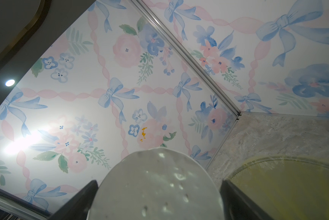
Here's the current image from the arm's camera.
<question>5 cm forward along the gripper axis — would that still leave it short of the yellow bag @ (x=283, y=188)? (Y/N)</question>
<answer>Y.</answer>
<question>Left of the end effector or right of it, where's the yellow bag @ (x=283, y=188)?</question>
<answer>Right.</answer>
